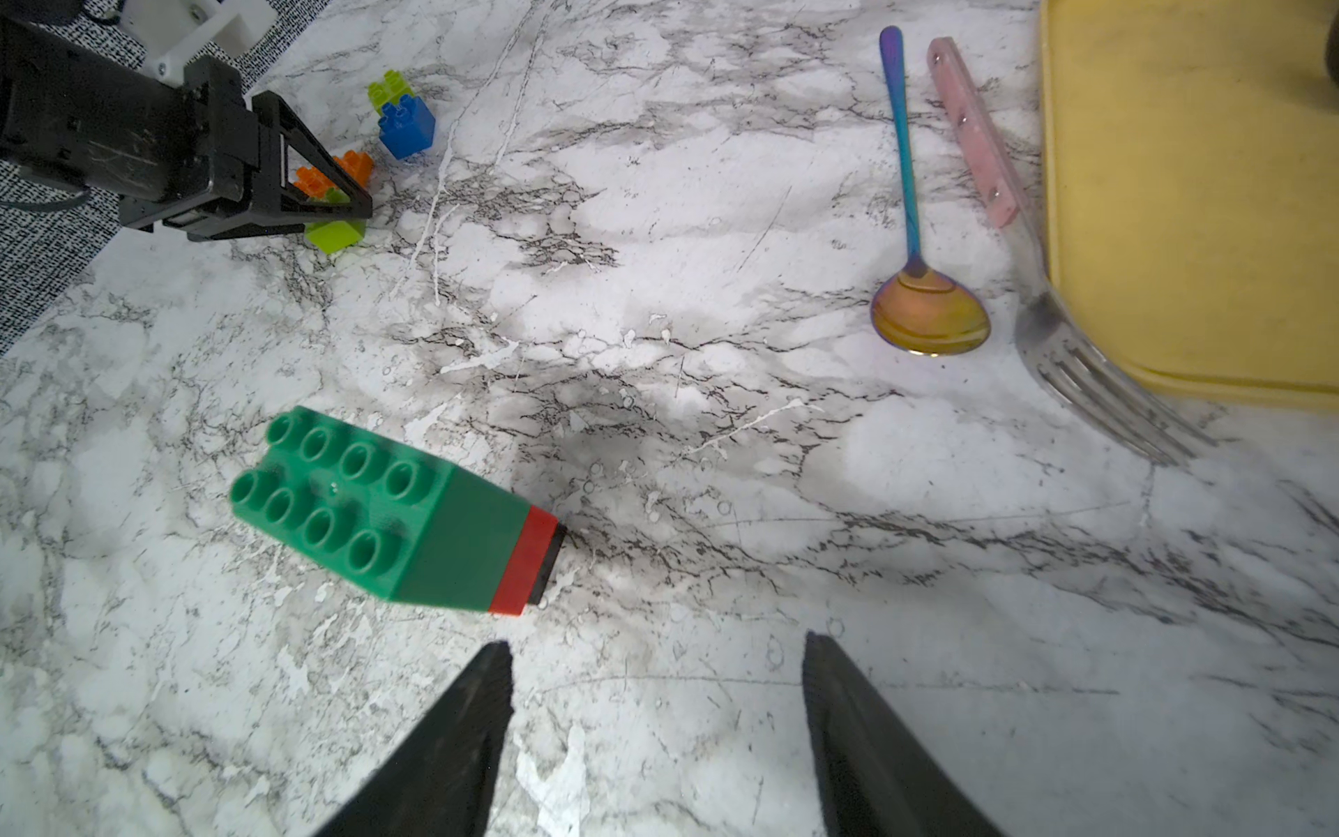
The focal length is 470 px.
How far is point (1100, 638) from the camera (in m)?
0.141
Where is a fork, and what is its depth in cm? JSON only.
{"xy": [1071, 367], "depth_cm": 16.3}
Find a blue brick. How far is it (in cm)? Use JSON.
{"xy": [406, 120], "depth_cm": 35.4}
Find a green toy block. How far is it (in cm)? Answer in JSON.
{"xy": [434, 538], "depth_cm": 11.3}
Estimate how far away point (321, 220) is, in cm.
29.2
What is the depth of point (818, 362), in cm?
20.2
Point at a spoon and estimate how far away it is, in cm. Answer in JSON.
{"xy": [927, 315], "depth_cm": 18.0}
